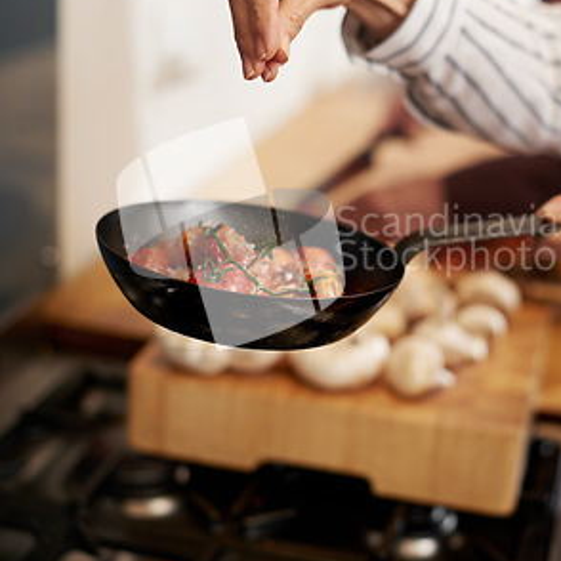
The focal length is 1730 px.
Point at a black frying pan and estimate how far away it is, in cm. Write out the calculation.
Position in the image: (273, 311)
Edges: (113, 277), (552, 228)
Span in pixels = sqrt((552 - 113)^2 + (277 - 228)^2) = 442 px
Actual span: about 25.1 cm
Distance = focal length * actual span / span in pixels = 1730 * 25.1 / 442 = 98.2 cm
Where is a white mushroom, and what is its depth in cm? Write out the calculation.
Position in the image: (342, 361)
Edges: (294, 373), (388, 352)
Span in pixels = sqrt((388 - 294)^2 + (373 - 352)^2) = 96 px
Actual span: about 7.2 cm
Distance = focal length * actual span / span in pixels = 1730 * 7.2 / 96 = 129.8 cm
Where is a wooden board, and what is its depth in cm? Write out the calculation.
Position in the image: (357, 424)
Edges: (128, 420), (529, 428)
Span in pixels = sqrt((529 - 128)^2 + (428 - 420)^2) = 401 px
Actual span: about 30.2 cm
Distance = focal length * actual span / span in pixels = 1730 * 30.2 / 401 = 130.3 cm
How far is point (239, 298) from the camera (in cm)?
95.6
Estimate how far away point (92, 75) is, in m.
1.605
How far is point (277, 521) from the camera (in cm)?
126.7
